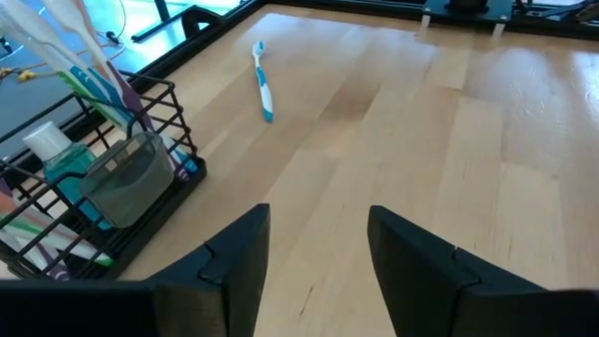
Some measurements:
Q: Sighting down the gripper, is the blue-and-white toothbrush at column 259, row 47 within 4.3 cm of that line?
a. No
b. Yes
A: a
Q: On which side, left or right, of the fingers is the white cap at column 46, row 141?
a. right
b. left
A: b
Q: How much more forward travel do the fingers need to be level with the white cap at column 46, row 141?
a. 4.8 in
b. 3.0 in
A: a
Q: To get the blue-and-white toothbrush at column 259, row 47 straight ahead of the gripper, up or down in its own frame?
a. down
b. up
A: b
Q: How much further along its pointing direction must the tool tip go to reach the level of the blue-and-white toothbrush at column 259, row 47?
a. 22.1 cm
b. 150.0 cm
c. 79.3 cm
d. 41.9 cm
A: d
